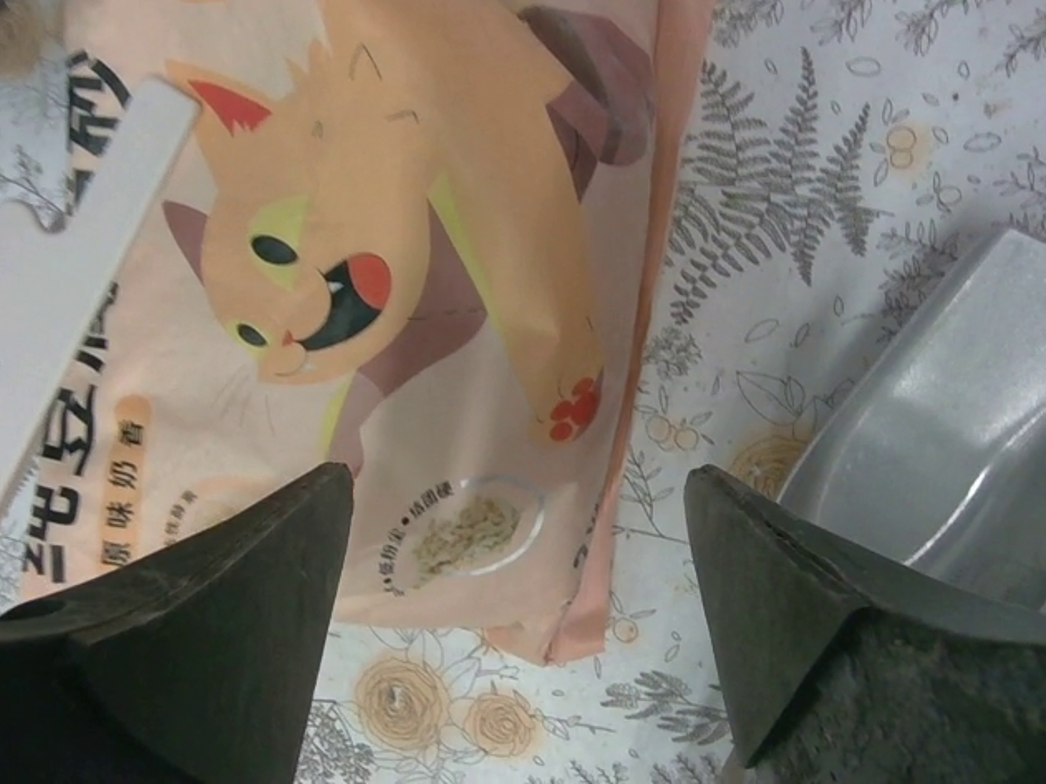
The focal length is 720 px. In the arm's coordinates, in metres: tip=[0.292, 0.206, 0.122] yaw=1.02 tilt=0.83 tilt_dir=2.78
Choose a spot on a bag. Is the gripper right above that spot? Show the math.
Bag: pixel (370, 312)
Where the gripper would land: (558, 448)
Gap right in the picture: about -0.050 m
Gap up in the picture: about 0.038 m
Picture right, in the arm's axes = (cos(yaw), sin(yaw)) = (cos(1.02), sin(1.02)) = (0.523, 0.852)
Picture up, in the arm's axes = (-sin(yaw), cos(yaw)) = (-0.852, 0.523)
Move = gap right * picture right + gap up * picture up = -0.050 * (0.523, 0.852) + 0.038 * (-0.852, 0.523) = (-0.059, -0.023) m
Target = tip + move = (0.292, 0.206) + (-0.059, -0.023) = (0.233, 0.183) m
Length of the move = sqrt((-0.059)^2 + (-0.023)^2) = 0.063 m
Lined up (within 0.02 m)? 0.063 >= 0.02, so no
